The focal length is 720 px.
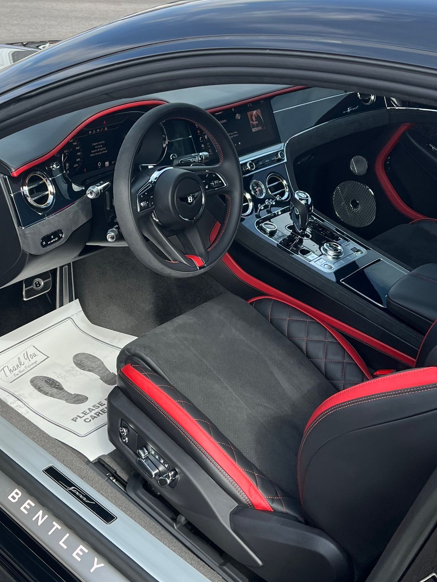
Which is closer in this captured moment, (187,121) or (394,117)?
(187,121)

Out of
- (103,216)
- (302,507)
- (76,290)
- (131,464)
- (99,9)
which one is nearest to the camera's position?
(302,507)

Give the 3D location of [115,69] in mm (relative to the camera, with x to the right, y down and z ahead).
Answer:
(-234, -509, 1616)

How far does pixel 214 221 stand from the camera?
248cm

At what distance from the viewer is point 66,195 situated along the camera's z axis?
7.89ft

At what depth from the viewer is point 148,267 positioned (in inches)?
82.6

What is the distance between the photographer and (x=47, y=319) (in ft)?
9.66

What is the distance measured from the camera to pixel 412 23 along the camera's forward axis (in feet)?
4.48

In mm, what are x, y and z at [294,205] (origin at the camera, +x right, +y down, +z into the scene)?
(311, -354, 2985)

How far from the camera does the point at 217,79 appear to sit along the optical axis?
1.54 metres

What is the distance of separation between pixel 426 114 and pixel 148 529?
2.00 meters

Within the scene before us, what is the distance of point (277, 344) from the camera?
2391 millimetres

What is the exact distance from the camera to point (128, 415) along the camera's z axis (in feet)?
6.76

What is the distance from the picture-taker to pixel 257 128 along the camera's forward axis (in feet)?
9.79

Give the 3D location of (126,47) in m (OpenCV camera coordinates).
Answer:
(-0.21, -0.57, 1.64)

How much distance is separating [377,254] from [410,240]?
0.30 meters

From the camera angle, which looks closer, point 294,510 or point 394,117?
point 294,510

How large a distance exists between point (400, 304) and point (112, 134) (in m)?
1.18

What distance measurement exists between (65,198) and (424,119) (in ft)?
5.17

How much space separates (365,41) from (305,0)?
0.95 feet

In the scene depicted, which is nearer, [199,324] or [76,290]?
[199,324]

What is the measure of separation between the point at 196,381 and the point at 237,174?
27.2 inches

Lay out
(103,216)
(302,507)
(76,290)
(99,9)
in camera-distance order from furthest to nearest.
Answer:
(99,9) → (76,290) → (103,216) → (302,507)
